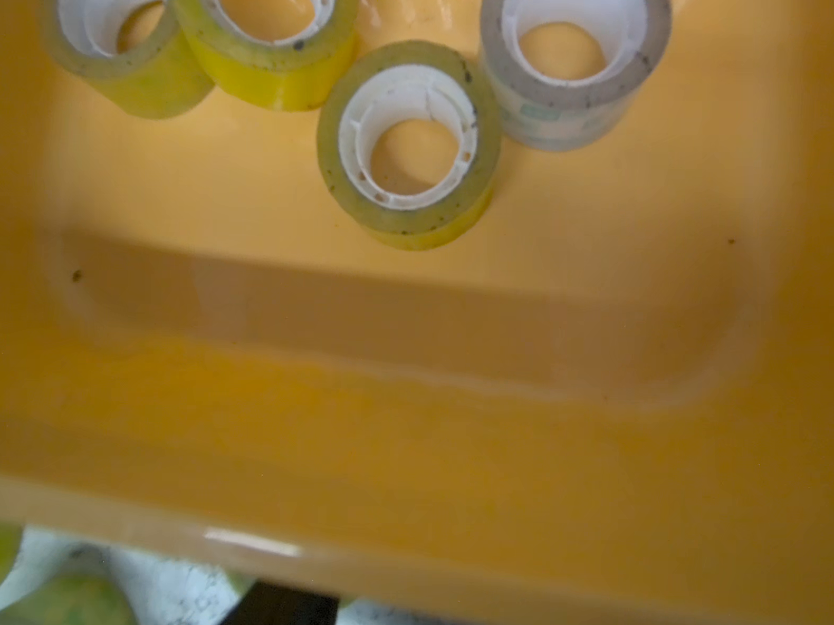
Sideways and up-down adjustment to point the claw at the tape roll at 556,115?
=> Right by 3.0 centimeters, then up by 8.9 centimeters.
Across and up/down, how far is the shallow yellow-orange plastic storage tub at 612,416 from where the TCP is pointing?
=> Right by 4.7 centimeters, then up by 2.0 centimeters.
What's the depth of the tape roll at 556,115 in this frame?
=> 9.2 centimeters.
